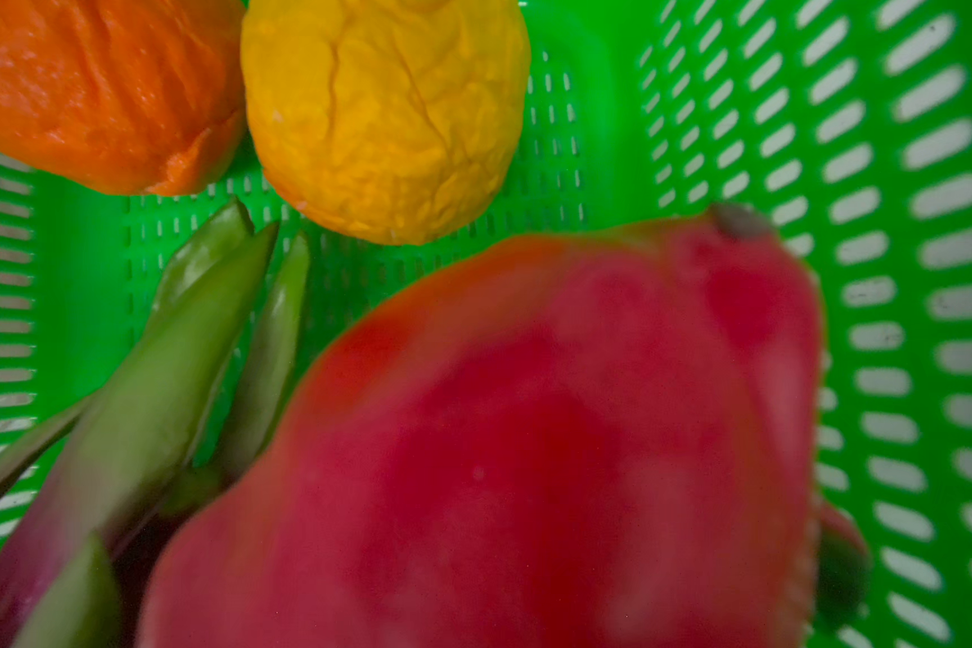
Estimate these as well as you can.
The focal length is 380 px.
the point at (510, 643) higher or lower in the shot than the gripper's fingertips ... Lower
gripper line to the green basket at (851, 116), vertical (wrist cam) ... Up 0.09 meters
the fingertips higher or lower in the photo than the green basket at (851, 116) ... Lower
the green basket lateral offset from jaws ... Right 0.06 meters
